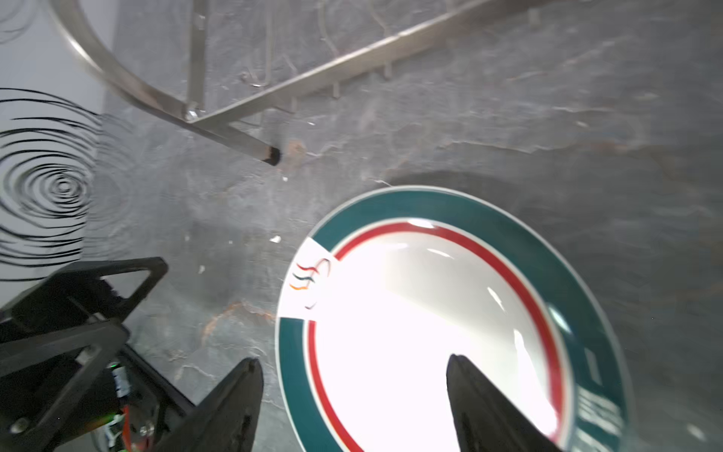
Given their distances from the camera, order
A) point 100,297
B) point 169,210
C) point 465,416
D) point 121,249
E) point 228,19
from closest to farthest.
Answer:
point 465,416
point 100,297
point 228,19
point 169,210
point 121,249

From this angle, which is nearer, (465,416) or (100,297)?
(465,416)

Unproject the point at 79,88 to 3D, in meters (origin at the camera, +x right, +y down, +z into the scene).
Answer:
(-0.519, -0.242, 0.476)

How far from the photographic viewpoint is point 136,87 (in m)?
0.15

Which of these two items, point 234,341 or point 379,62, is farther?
point 234,341

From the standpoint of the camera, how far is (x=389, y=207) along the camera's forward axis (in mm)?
171

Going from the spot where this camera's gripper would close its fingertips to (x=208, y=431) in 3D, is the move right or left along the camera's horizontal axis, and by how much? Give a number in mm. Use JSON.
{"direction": "left", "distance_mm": 34}

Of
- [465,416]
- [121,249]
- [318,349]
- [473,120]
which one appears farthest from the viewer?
[121,249]

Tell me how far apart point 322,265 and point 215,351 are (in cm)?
17.0

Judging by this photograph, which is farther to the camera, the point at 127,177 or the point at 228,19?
the point at 127,177

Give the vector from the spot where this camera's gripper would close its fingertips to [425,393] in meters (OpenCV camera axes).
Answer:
(0.048, 0.053, 0.071)

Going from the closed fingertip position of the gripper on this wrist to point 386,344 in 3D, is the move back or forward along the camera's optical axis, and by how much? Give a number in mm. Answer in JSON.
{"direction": "forward", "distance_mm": 86}

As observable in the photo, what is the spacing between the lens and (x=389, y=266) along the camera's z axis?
181 mm

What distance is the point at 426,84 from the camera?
0.590ft

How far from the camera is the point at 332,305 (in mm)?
201

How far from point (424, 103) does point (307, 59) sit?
0.13m

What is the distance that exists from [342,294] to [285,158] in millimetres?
130

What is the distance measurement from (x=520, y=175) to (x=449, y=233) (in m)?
0.05

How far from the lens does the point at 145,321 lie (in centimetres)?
34.0

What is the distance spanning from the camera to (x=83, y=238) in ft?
1.53

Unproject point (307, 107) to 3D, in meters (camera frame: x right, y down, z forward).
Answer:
(-0.042, -0.100, 0.230)

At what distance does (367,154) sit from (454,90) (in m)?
0.07

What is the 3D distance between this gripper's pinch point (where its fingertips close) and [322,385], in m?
0.13

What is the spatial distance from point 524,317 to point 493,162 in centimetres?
8.7

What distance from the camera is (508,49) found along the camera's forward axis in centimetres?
15.7

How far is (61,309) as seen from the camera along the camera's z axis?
0.22 metres

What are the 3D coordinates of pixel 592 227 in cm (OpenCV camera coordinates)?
(12.7, 0.2, 13.4)
